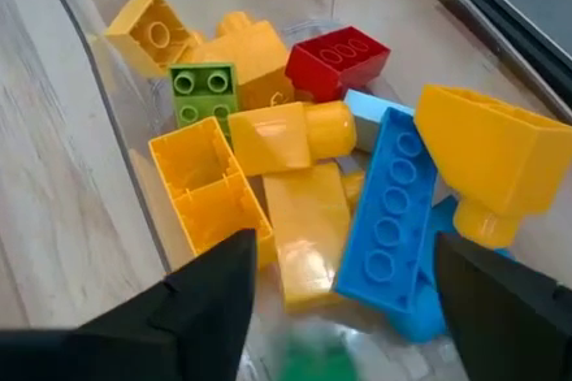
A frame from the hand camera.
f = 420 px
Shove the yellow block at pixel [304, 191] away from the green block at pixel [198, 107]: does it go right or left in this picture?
right
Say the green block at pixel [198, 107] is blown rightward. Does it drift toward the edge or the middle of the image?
the middle
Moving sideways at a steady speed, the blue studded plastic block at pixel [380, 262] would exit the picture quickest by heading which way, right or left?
right
